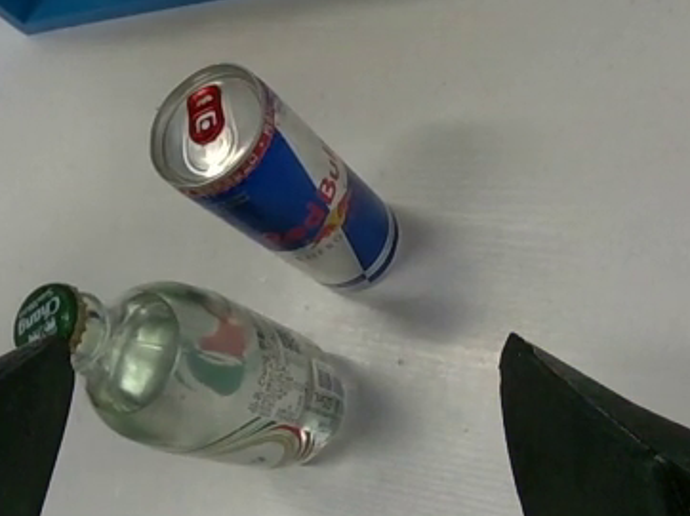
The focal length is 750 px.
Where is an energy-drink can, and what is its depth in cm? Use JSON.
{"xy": [277, 181], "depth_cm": 28.3}
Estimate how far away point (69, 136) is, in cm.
52.7
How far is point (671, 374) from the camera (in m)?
0.300
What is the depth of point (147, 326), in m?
0.256
